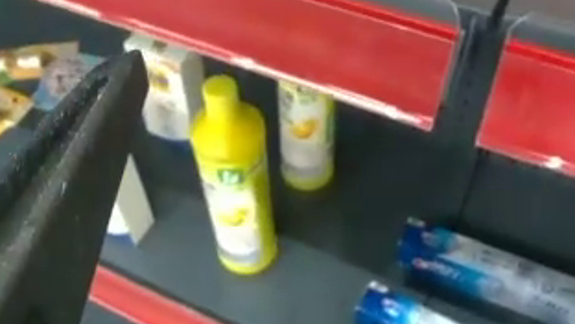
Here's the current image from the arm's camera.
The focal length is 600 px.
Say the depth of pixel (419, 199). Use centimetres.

65.1

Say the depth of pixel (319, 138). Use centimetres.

60.7

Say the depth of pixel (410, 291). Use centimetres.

59.6

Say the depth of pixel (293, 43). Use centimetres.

24.3

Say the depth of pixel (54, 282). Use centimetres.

9.0

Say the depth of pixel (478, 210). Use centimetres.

64.1

